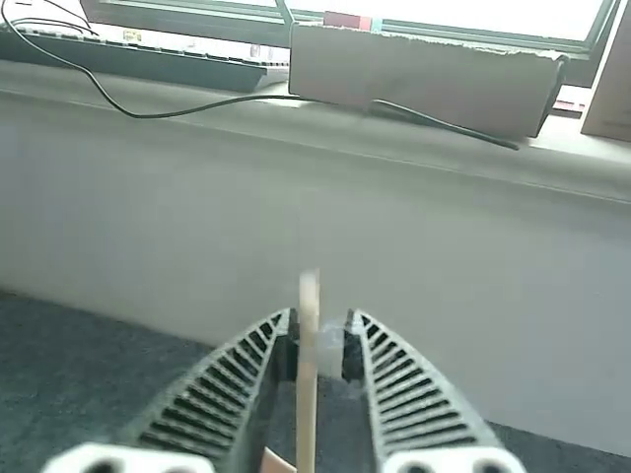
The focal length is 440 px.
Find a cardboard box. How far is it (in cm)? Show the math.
Location: (498, 93)
Edge pixels: (290, 66), (554, 97)
Size in the image = sqrt((554 - 290)**2 + (97 - 66)**2) = 266 px
Physical size ~ 18.0 cm
Depth = focal length * physical size / size in the image = 440 * 18.0 / 266 = 29.8 cm
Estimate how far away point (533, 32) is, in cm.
61.7
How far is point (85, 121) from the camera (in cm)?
41.9
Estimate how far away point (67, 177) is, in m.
0.458
